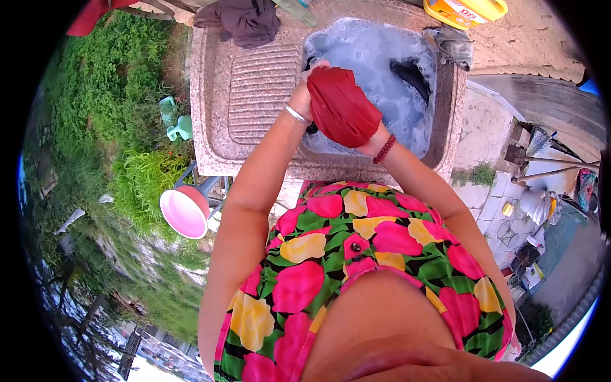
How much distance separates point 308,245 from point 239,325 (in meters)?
0.111

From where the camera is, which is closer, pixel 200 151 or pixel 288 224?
pixel 288 224

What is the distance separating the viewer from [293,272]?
0.181 metres

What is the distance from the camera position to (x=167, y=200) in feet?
3.066

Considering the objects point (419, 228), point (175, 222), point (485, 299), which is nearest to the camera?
point (485, 299)

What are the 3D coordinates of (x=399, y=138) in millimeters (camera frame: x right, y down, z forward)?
(257, -173, 550)

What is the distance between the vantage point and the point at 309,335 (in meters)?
0.131

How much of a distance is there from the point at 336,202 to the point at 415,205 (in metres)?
0.110

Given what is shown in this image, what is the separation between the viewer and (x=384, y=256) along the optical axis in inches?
7.41

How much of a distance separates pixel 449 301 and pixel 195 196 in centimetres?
115.6

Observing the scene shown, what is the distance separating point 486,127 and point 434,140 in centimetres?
118.4

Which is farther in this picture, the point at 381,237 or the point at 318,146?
the point at 318,146

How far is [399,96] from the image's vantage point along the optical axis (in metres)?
0.500

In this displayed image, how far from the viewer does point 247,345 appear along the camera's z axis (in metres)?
0.122

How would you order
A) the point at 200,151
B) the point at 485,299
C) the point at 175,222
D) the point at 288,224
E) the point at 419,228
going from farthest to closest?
the point at 175,222, the point at 200,151, the point at 288,224, the point at 419,228, the point at 485,299

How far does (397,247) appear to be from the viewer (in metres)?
0.198

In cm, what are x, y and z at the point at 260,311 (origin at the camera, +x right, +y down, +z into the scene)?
(-5.0, 10.5, 14.6)

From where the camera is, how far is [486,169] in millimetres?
1267

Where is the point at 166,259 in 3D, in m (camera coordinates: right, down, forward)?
(-2.097, 0.925, 2.013)

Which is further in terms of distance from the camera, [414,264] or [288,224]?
[288,224]

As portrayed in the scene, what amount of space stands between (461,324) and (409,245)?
0.109 metres

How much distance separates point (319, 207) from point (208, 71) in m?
0.492

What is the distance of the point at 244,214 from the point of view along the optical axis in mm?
285
